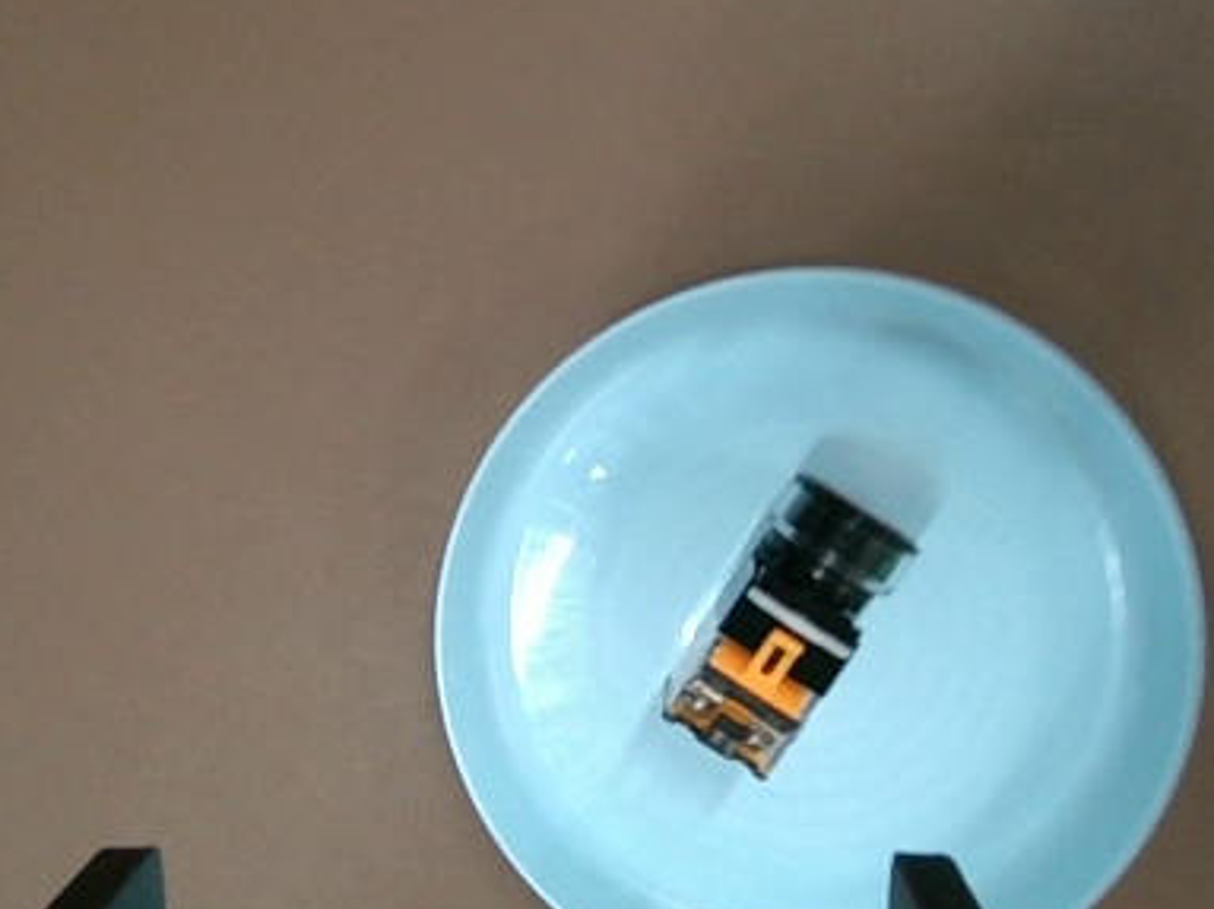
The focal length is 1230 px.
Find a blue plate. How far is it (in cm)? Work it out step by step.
Position in the image: (1009, 720)
Edge pixels: (458, 766), (1177, 507)
Span in pixels = sqrt((1177 - 458)^2 + (766 - 507)^2) = 764 px
True span: about 18.6 cm
Distance = focal length * true span / span in pixels = 1230 * 18.6 / 764 = 29.9 cm
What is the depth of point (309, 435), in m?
0.323
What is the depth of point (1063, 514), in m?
0.298
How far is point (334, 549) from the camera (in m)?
0.325
